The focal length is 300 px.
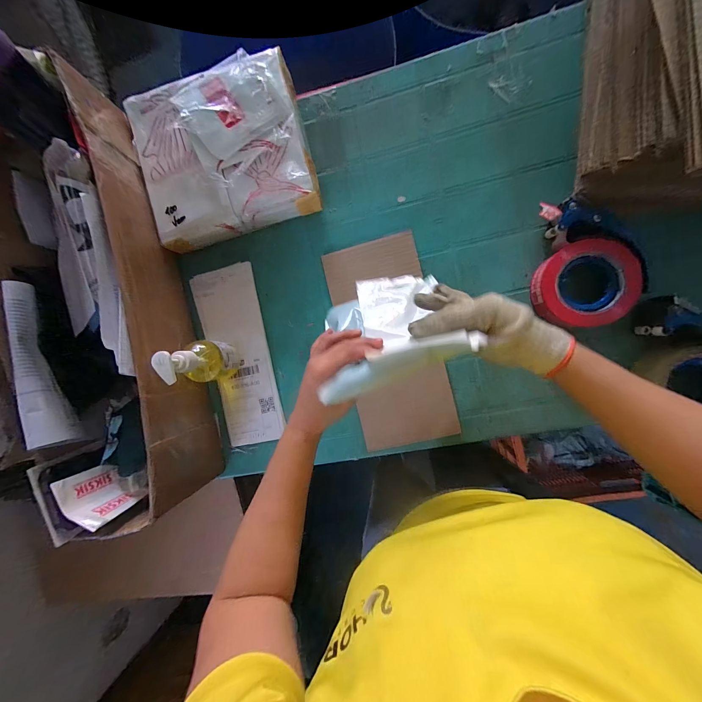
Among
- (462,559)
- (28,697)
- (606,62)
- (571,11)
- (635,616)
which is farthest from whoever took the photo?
(28,697)

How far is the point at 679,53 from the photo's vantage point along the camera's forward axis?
274 millimetres

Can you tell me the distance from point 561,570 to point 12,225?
28.30 inches

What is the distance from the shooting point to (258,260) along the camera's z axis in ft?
1.685

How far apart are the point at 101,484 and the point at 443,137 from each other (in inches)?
27.88

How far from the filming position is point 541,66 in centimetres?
43.0

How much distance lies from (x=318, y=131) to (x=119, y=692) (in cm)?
126.4

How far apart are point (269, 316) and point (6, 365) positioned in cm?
33.1

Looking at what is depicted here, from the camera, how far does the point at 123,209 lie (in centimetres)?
41.1

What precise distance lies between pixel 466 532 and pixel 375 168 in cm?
50.7

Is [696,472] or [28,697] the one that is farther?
[28,697]

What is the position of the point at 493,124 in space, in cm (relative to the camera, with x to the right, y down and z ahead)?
(21.6, -34.4, 45.2)

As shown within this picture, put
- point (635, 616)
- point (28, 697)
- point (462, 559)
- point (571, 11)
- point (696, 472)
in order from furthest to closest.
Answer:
point (28, 697) → point (571, 11) → point (696, 472) → point (462, 559) → point (635, 616)

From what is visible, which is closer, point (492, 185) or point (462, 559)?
point (462, 559)

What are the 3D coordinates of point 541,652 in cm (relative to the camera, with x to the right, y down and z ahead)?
(9.8, 15.5, 15.3)

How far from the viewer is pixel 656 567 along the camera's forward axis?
0.164m

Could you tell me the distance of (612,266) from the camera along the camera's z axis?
394 mm

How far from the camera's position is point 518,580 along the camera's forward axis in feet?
0.615

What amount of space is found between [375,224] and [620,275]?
1.128 ft

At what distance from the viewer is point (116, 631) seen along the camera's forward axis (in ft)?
2.356

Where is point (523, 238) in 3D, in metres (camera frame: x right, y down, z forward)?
(0.265, -0.173, 0.457)

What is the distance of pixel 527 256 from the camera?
452mm
